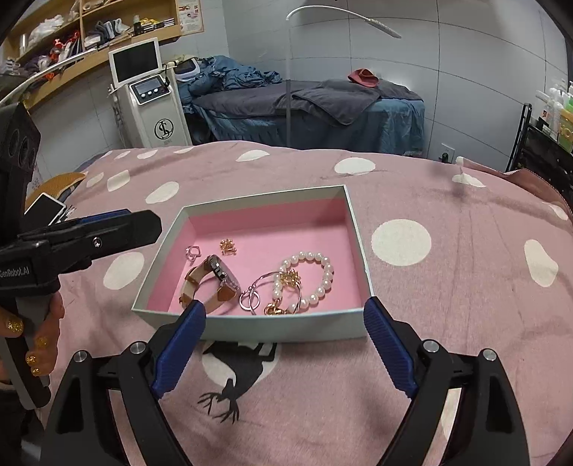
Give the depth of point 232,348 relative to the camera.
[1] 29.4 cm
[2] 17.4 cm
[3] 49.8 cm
2
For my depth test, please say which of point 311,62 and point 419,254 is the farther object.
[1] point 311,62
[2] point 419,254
1
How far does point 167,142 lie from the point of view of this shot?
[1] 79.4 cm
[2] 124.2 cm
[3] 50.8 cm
2
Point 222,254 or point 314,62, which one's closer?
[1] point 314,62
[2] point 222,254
2
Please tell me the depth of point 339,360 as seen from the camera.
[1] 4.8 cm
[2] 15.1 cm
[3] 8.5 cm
2
